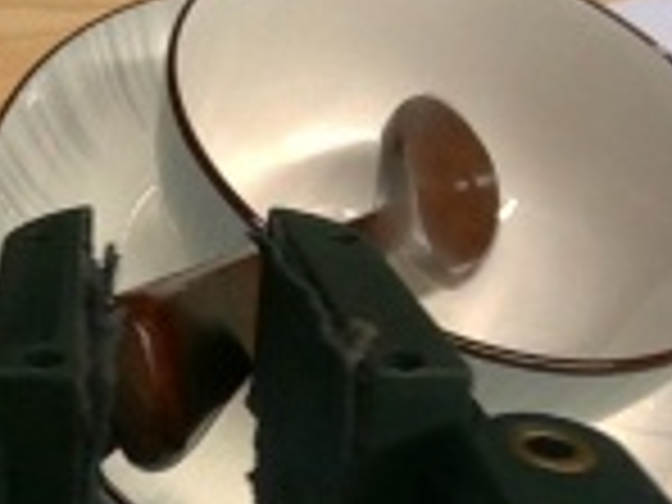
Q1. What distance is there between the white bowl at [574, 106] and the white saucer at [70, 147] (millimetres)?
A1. 113 millimetres.

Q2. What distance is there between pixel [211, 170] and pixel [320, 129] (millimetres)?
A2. 71 millimetres.

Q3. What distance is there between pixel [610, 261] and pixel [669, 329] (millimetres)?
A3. 29 millimetres.

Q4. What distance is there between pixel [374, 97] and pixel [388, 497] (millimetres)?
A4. 163 millimetres.

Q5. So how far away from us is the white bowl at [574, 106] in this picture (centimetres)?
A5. 23.4 centimetres.

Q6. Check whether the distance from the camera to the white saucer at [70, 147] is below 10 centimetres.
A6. No.

